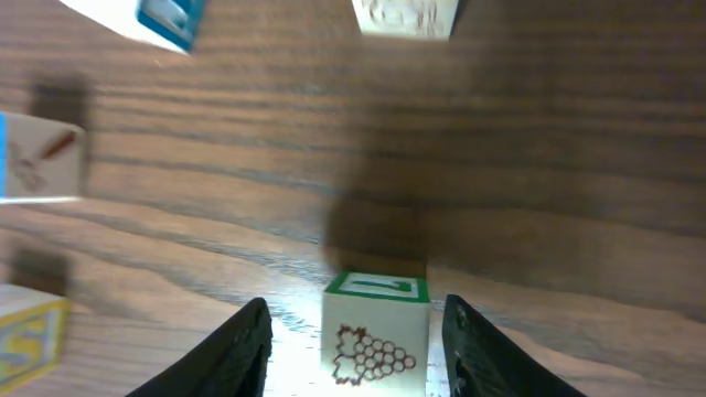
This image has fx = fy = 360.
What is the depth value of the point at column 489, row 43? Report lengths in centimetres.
about 11.9 cm
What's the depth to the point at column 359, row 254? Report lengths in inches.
about 5.0 in
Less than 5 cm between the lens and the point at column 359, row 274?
no
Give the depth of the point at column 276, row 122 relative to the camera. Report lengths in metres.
about 0.132 m
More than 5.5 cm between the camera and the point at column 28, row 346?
yes
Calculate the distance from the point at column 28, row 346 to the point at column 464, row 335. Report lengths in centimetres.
about 15.9 cm
